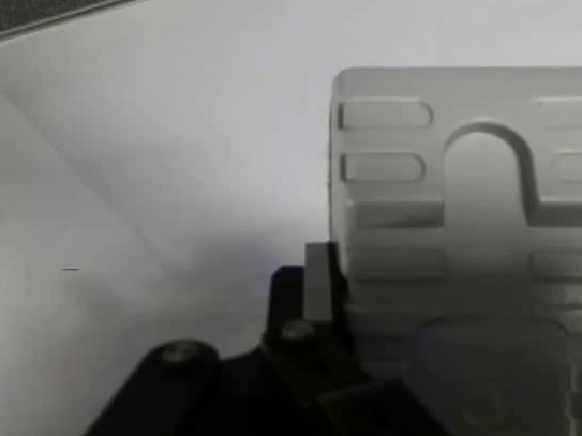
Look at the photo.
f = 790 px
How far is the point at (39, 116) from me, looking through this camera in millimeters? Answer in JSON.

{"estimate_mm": 758}

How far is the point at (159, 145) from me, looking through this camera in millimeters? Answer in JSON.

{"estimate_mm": 671}

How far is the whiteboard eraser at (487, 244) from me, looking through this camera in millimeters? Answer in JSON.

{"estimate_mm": 146}

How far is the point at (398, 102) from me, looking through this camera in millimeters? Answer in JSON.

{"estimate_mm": 153}

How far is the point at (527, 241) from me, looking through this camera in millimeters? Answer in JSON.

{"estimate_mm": 147}

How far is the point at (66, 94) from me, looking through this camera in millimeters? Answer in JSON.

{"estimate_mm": 766}

